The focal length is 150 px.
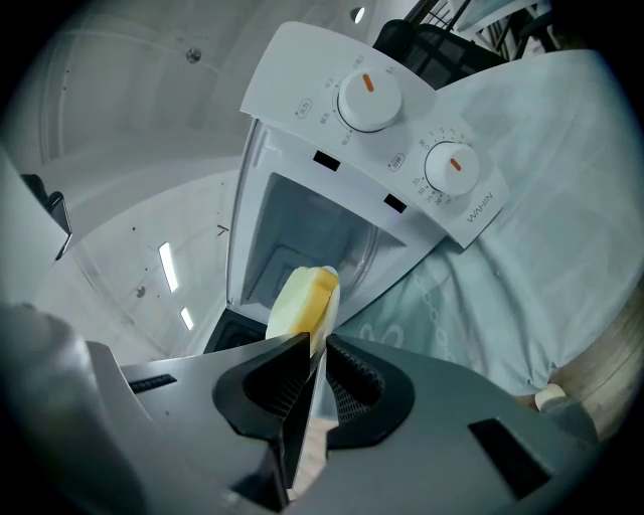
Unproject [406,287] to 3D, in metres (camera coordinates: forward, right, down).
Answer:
(0.235, 0.145, 0.049)

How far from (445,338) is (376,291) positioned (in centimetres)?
14.3

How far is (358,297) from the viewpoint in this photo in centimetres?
28.6

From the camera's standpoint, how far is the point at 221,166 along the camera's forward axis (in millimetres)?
1403

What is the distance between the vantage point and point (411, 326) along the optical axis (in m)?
0.192

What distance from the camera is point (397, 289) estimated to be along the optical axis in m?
0.251

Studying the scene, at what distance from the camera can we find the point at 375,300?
0.295 m

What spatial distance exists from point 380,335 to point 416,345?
0.075 metres

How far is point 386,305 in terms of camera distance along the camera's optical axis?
0.260 meters

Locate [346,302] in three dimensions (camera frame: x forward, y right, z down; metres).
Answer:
(0.300, 0.054, 0.090)

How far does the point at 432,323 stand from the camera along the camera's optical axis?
16.3cm

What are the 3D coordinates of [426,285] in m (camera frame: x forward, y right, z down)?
(0.199, 0.159, 0.040)

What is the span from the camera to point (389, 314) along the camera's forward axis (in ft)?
0.802

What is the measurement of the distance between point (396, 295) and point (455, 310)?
4.30 inches

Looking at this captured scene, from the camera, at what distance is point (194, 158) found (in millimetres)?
1075
